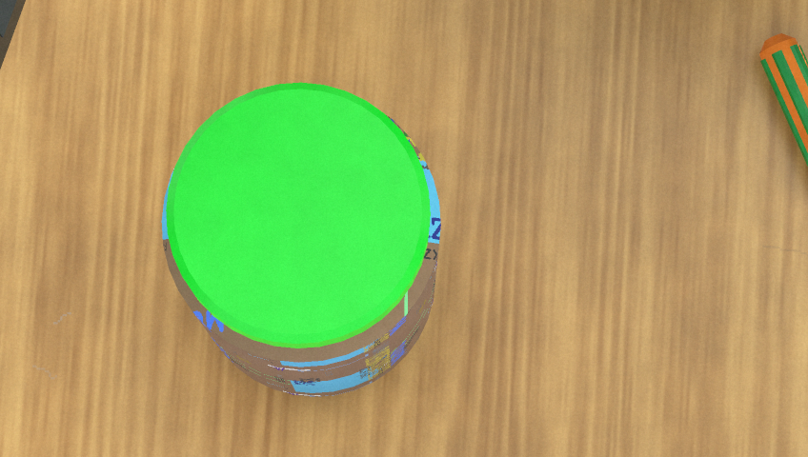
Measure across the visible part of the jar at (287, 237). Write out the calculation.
Physical size ≈ 6.8 cm
Edges: (162, 225), (438, 252)
Size in pixels = √((438 - 162)² + (252 - 225)²) = 277 px
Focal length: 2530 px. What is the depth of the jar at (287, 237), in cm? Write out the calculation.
Depth = focal length · physical size / size in pixels = 2530 · 6.8 / 277 = 62.1 cm
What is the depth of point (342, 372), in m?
0.656
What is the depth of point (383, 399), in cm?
72.3
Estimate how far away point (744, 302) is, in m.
0.727
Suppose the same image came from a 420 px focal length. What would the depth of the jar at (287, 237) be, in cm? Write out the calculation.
Depth = focal length · physical size / size in pixels = 420 · 6.8 / 277 = 10.3 cm
